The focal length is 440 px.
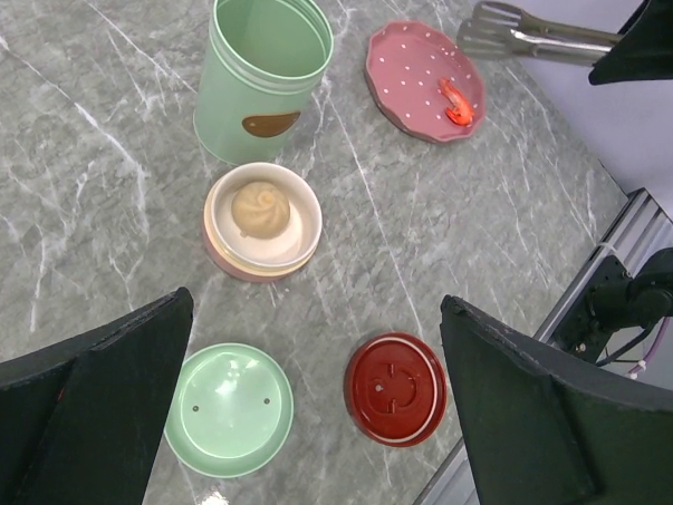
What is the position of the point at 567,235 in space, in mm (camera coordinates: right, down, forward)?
(351, -26, 663)

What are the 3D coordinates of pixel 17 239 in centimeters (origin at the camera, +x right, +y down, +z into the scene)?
(-28.3, -1.2, 38.1)

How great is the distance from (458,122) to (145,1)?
1.400ft

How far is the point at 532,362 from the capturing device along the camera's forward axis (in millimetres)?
89

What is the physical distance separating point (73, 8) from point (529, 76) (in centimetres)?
67.8

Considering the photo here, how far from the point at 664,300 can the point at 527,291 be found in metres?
0.15

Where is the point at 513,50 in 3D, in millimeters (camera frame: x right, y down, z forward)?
(175, -200, 430)

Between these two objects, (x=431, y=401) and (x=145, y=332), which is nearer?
(x=145, y=332)

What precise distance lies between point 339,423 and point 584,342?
374 millimetres

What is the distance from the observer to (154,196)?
17.27 inches

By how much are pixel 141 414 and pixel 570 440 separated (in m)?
0.10

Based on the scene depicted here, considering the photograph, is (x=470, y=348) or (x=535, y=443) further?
(x=470, y=348)

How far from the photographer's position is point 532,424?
0.271 feet

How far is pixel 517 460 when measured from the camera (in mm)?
89

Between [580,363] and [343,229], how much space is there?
0.43 metres

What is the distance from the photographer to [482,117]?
0.63m

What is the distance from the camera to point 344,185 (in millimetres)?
531

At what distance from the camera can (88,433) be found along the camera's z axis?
87 mm

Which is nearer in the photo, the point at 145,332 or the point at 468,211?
the point at 145,332

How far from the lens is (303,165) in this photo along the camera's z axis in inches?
20.35

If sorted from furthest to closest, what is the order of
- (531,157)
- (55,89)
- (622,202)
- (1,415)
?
(622,202) > (531,157) > (55,89) > (1,415)

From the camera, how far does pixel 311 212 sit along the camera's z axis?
0.45m

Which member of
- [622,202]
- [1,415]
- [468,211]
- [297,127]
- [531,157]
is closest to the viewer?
[1,415]
